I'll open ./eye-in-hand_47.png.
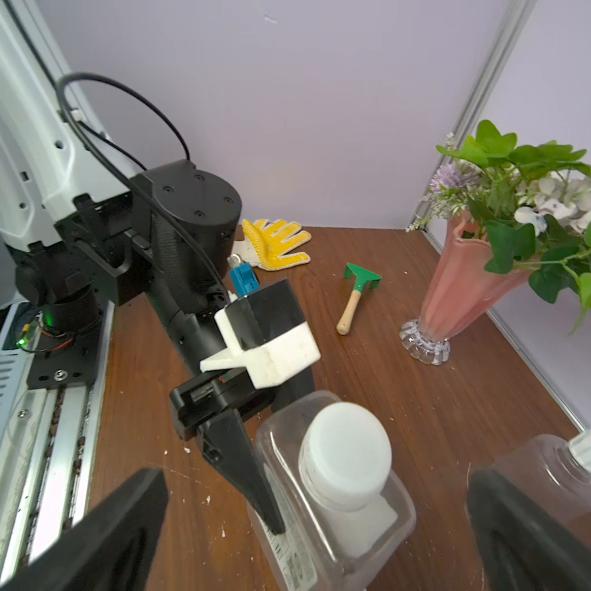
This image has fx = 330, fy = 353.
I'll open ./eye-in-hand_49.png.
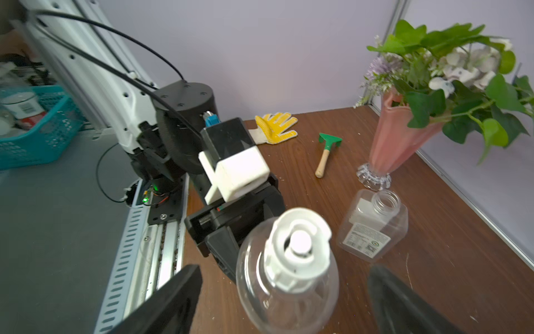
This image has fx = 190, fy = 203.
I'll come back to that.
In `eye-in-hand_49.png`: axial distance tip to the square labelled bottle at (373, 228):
0.179 metres.
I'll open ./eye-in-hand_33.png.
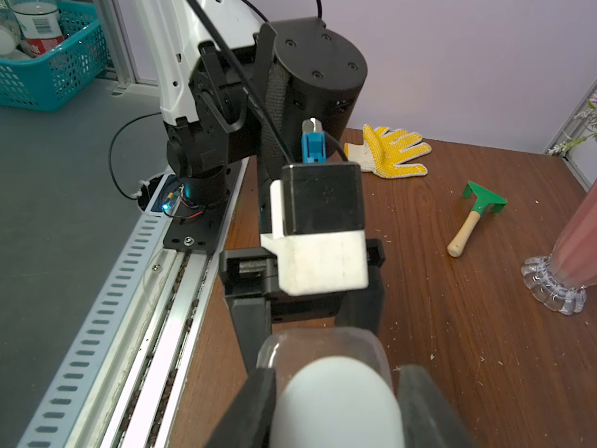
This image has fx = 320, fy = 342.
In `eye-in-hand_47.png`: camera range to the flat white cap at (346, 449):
0.139 metres.
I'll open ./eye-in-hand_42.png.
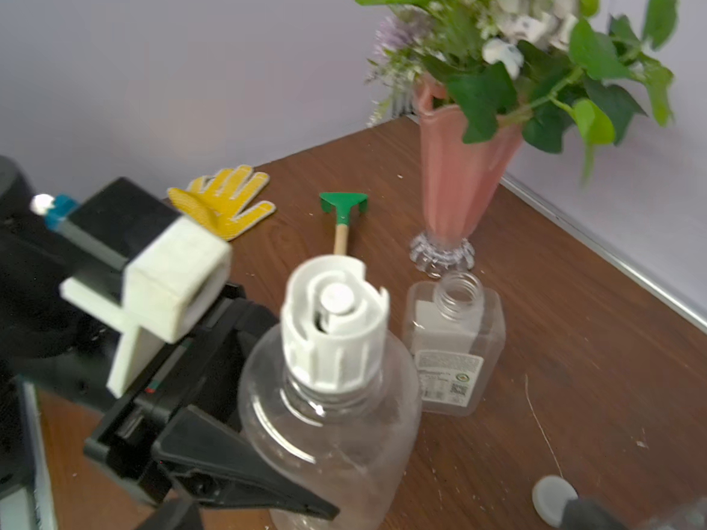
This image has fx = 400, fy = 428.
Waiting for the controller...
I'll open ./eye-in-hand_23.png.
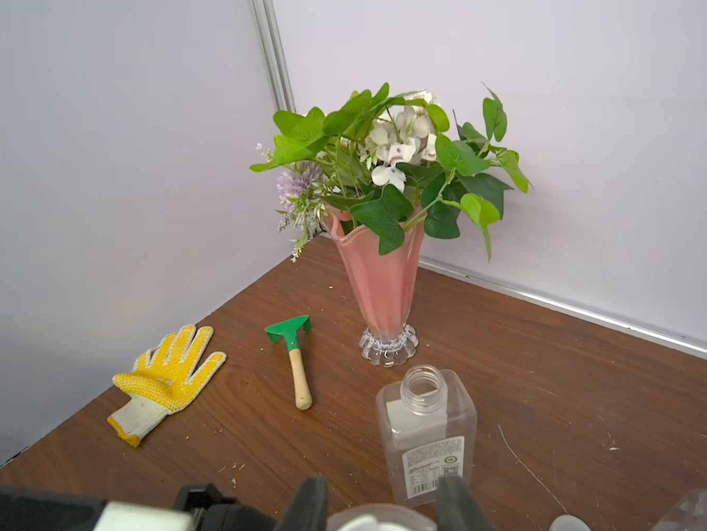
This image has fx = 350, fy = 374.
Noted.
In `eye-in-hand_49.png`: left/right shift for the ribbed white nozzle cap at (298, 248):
0.009 metres to the right.
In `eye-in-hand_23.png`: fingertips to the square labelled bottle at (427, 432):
0.239 metres.
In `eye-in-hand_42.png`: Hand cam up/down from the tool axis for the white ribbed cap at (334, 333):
Up.
